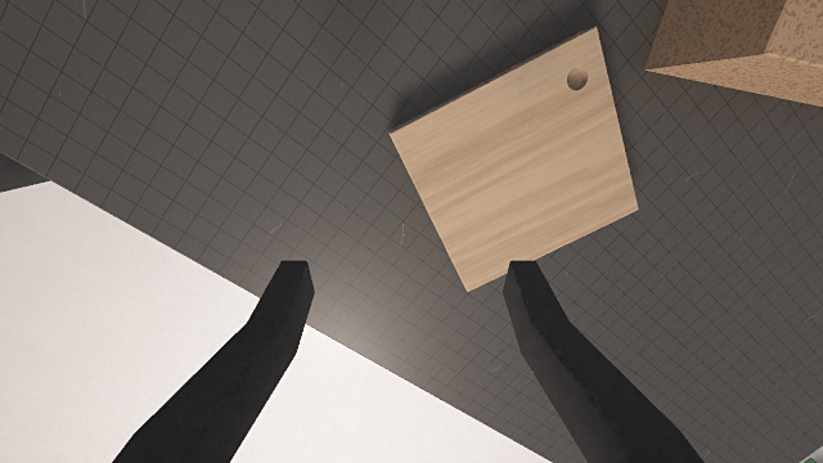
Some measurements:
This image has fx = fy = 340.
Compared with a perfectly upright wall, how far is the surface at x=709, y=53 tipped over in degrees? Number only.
0
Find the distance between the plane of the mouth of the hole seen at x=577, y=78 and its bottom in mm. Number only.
5
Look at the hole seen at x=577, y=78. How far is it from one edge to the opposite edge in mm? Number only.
11
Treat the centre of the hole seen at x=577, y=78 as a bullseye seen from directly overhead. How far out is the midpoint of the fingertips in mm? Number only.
112
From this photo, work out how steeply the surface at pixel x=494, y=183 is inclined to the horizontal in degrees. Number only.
0
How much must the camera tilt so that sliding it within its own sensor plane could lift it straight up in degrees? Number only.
69
